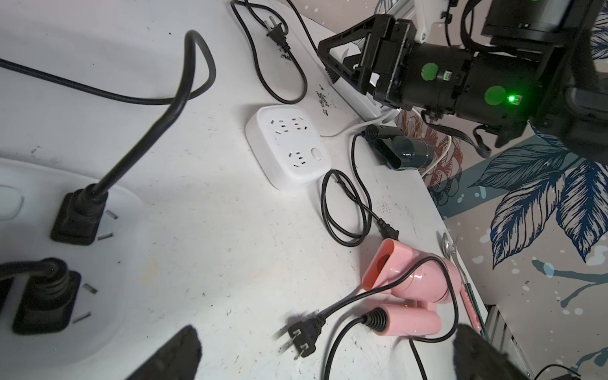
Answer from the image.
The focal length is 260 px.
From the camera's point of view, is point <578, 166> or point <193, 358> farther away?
Point <578, 166>.
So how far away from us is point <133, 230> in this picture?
180 millimetres.
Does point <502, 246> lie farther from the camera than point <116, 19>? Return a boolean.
True
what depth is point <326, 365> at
256 millimetres.
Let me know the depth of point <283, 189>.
316 millimetres.
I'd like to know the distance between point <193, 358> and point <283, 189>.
228 millimetres.
